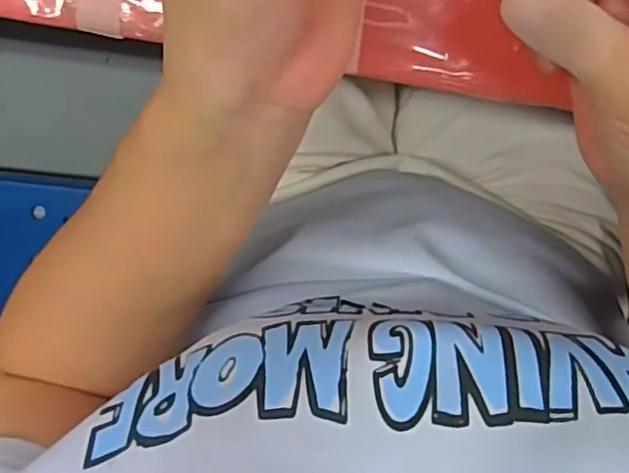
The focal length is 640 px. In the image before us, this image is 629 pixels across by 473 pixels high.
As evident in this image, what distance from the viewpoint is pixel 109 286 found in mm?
278

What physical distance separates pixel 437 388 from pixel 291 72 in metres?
0.118

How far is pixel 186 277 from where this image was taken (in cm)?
27.9

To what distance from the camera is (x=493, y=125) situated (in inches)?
18.26

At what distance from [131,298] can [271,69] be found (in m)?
0.127

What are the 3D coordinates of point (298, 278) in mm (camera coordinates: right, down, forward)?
(-8, 21, 352)

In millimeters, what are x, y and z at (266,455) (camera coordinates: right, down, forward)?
(-14, 64, 197)

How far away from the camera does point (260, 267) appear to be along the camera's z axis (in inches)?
14.04

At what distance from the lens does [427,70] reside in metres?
0.282

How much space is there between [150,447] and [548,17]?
0.616 feet

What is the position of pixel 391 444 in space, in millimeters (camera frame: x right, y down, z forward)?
(25, 65, 208)

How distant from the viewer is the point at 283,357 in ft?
0.751

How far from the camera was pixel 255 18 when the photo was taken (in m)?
0.192

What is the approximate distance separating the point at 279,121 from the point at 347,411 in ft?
0.330

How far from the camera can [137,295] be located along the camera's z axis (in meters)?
0.279

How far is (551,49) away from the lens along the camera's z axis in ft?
0.669
